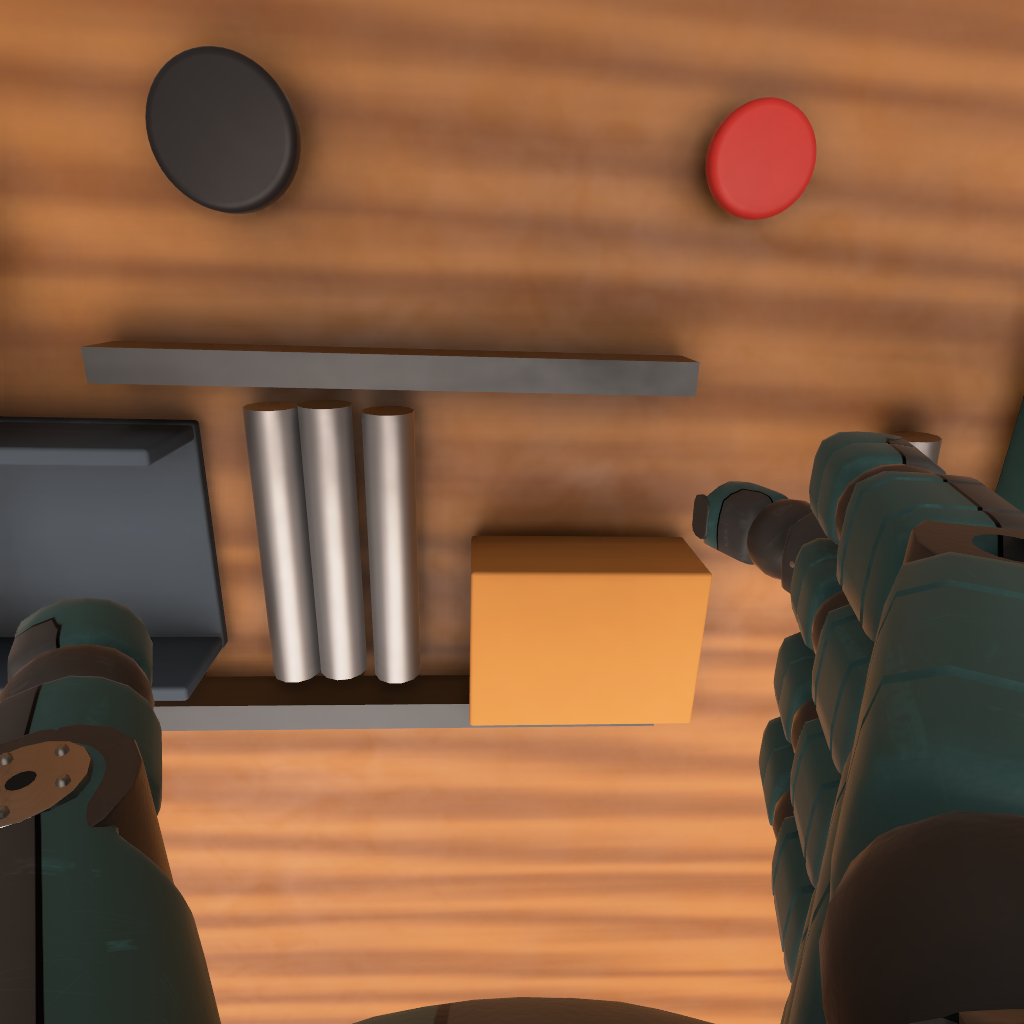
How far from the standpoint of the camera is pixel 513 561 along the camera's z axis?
329 millimetres

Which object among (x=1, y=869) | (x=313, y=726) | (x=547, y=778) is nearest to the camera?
(x=1, y=869)

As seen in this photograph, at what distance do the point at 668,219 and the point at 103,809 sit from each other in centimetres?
31.5

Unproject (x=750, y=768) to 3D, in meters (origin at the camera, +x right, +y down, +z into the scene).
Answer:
(0.157, 0.169, 0.430)

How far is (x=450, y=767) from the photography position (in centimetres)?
41.5

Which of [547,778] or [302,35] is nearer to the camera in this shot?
[302,35]

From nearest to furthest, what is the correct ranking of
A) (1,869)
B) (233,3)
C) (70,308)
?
(1,869)
(233,3)
(70,308)

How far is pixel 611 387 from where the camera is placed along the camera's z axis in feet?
1.01

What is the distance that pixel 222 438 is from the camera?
13.23 inches

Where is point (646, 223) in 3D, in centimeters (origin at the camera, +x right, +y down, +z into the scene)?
(6.4, -13.8, 31.3)

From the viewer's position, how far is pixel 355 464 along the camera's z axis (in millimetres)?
345

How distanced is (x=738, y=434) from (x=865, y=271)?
0.10 metres

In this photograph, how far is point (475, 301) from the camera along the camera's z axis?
320mm

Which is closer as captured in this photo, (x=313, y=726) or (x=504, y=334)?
(x=504, y=334)

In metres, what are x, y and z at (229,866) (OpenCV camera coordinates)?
(-0.188, 0.235, 0.433)

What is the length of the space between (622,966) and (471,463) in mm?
404

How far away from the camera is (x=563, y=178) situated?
304mm

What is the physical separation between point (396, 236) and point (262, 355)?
84 mm

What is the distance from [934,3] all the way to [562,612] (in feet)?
1.05

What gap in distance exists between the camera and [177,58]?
0.837ft

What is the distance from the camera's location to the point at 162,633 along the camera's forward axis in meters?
0.36

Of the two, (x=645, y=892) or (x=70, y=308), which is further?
(x=645, y=892)

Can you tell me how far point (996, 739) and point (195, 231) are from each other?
1.133ft
